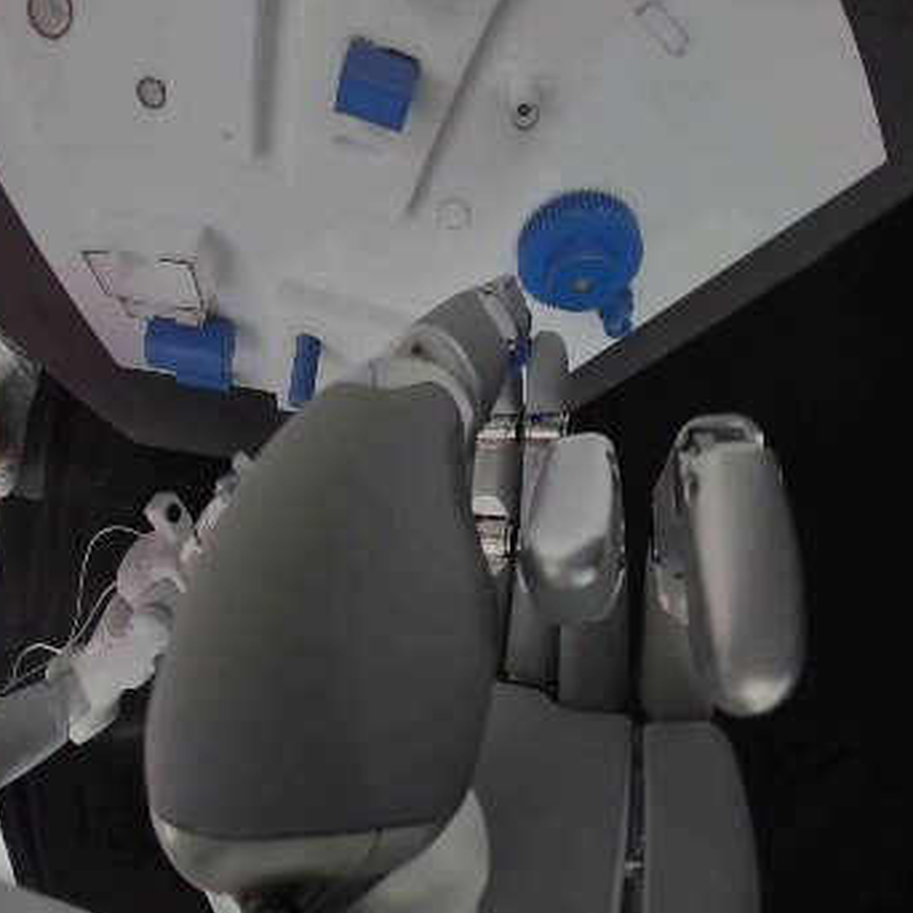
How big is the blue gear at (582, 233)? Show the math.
True size ≈ 4.8 cm
Edge pixels: (569, 310), (590, 190)
Size in pixels = sqrt((590 - 569)^2 + (310 - 190)^2) = 122 px
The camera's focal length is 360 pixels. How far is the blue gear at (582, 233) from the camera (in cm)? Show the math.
Depth = focal length * true size / size in pixels = 360 * 4.8 / 122 = 14.2 cm
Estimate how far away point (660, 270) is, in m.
0.156
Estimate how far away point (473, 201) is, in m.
0.138
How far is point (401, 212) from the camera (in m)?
0.136
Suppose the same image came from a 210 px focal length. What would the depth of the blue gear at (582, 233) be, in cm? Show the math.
Depth = focal length * true size / size in pixels = 210 * 4.8 / 122 = 8.3 cm
